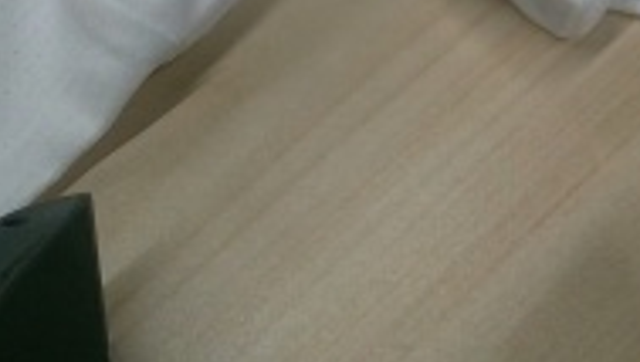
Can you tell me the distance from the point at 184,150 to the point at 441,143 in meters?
0.042

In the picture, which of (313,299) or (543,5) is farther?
(543,5)

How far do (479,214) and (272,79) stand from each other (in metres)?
0.042

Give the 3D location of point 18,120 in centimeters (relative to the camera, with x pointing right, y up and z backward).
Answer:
(-4.9, 1.0, -12.0)

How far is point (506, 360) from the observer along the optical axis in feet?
0.334

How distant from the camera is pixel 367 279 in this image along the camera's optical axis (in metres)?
0.108

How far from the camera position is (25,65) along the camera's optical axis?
0.412 feet

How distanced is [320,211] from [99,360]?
0.038 meters

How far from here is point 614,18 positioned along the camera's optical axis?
0.433ft

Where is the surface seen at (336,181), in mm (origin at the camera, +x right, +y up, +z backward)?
(3, 0, -116)

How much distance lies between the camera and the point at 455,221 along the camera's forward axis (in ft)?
0.368

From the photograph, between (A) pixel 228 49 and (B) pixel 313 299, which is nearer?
(B) pixel 313 299

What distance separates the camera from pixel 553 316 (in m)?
0.105

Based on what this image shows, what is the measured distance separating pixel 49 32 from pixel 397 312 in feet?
0.253

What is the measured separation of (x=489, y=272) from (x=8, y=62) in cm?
8.7

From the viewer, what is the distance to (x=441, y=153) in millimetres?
118

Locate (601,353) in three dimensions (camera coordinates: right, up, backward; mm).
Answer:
(39, -24, -102)

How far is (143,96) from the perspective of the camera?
4.93 inches

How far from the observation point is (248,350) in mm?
103

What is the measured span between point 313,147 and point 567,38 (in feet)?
0.164

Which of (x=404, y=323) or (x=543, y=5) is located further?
(x=543, y=5)
